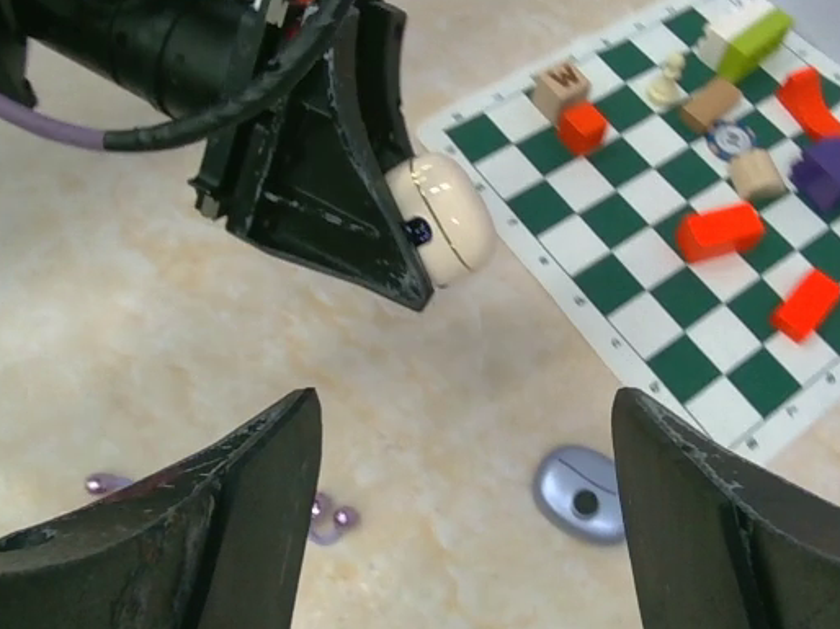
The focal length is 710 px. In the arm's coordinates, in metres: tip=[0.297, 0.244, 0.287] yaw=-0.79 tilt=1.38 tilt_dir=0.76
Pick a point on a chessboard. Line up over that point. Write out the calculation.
Chessboard: at (670, 317)
Where the gripper would land: (424, 588)
Error right in the image ~ 0.155 m
Error up in the image ~ 0.170 m
Image right, in the arm's axes = (cos(yaw), sin(yaw)) = (cos(-0.79), sin(-0.79)) = (0.704, -0.710)
Image up, in the arm's axes = (-sin(yaw), cos(yaw)) = (0.710, 0.704)
Move = error right * image right + error up * image up = 0.155 * (0.704, -0.710) + 0.170 * (0.710, 0.704) = (0.230, 0.010) m
Goal = tip + move = (0.297, 0.244) + (0.230, 0.010) = (0.527, 0.254) m
Distance to move = sqrt(0.230**2 + 0.010**2) = 0.230 m
Lined up to begin with (within 0.02 m)? 0.230 >= 0.02, so no
